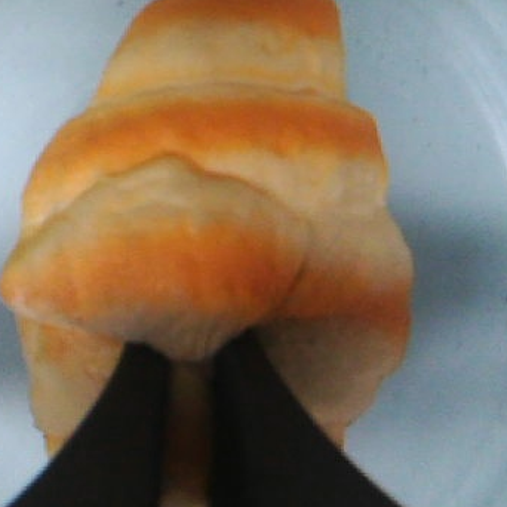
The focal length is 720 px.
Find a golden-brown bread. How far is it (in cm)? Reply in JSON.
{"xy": [208, 205], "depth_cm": 11.2}
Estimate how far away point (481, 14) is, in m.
0.179
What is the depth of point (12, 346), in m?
0.164
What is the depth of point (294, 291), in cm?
11.5
